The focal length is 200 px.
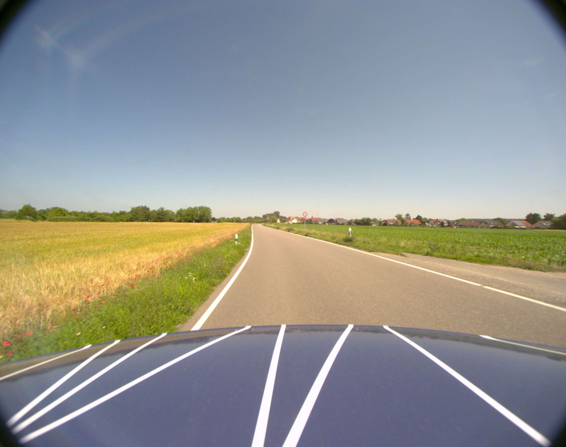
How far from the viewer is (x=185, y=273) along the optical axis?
19.1 feet

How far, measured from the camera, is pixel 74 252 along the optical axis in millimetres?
10876

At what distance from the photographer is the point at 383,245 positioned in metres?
16.1

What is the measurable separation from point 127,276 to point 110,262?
11.4 feet

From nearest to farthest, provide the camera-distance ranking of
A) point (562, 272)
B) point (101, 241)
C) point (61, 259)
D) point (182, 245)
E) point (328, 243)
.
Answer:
point (562, 272), point (61, 259), point (182, 245), point (328, 243), point (101, 241)

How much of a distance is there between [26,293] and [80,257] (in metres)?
6.82

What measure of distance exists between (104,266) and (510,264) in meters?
16.0

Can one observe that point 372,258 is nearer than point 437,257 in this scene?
Yes

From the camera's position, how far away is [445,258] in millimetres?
9859

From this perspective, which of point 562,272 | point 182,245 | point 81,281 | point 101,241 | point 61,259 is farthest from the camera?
point 101,241

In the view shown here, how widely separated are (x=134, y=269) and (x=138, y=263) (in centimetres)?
149

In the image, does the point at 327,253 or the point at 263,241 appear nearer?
the point at 327,253

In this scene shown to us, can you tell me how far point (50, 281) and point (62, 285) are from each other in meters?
1.13

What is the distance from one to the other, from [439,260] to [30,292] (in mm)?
14848

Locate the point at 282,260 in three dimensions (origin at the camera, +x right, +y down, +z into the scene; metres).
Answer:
(-0.09, 1.58, 9.12)

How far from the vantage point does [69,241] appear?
1538 centimetres

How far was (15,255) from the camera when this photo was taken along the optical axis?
984 cm

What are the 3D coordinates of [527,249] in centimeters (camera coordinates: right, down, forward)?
(2185, 212, 1785)

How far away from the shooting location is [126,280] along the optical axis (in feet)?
17.5

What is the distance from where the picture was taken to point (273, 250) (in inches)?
485

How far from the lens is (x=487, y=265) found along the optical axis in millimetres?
8339

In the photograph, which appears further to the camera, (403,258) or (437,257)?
(437,257)

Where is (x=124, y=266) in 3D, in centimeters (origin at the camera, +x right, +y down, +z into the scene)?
(-592, 150, 737)
